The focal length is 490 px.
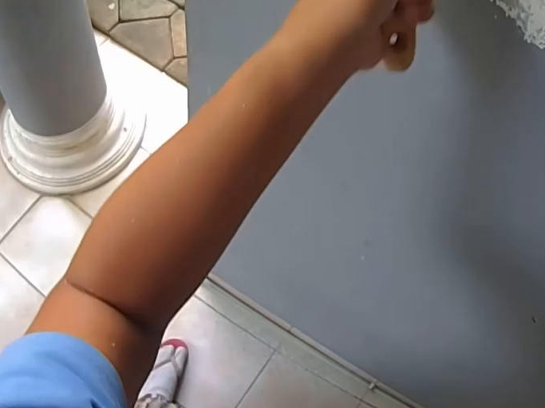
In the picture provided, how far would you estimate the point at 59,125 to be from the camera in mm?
1388

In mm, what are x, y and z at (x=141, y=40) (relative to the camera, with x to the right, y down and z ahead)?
(-511, -610, 1758)

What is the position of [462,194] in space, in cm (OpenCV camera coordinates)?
(20.6, -0.6, 50.7)

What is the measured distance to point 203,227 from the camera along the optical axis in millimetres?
284

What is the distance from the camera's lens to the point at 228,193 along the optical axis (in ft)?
0.91

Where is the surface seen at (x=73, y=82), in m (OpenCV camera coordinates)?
(-0.565, -0.323, 1.270)

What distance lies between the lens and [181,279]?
30.8 cm

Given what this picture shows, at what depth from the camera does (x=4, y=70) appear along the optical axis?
3.706 ft

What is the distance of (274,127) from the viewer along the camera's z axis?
10.45 inches

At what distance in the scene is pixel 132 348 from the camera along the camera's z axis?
0.949 feet

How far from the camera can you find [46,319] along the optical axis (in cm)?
29.1

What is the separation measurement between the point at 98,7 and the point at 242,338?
141.9cm

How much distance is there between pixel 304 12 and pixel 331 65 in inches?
1.27

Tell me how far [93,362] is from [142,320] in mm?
61

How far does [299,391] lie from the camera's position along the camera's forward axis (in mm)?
1350

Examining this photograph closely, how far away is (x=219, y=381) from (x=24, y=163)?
917 millimetres
